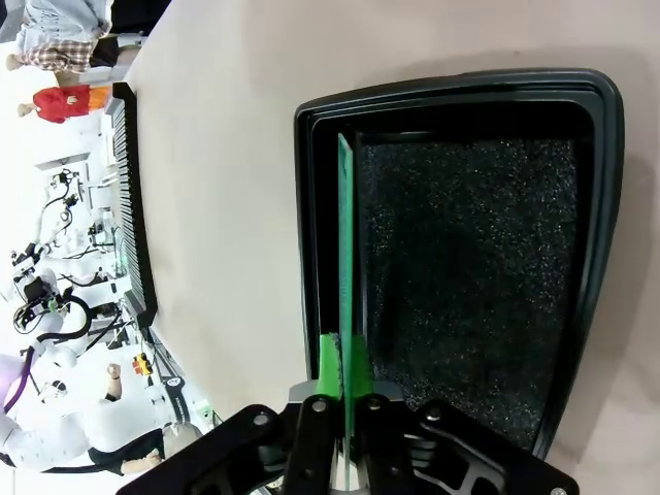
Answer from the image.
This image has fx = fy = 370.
1. What is the depth value of the tray seen at (603, 206)?
3 in.
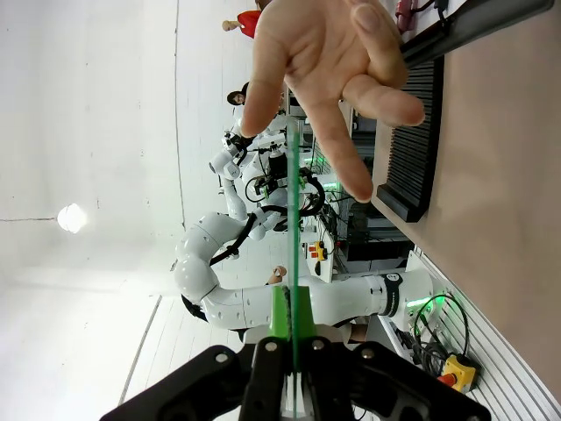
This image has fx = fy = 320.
2. What is the depth value of the spot at (41, 350)?
109 in.
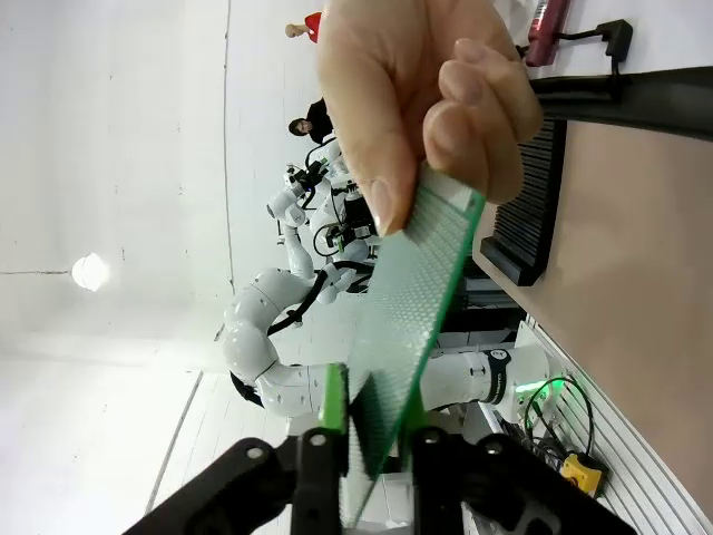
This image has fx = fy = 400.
3. What is the depth value of the spot at (91, 457)?
107 in.
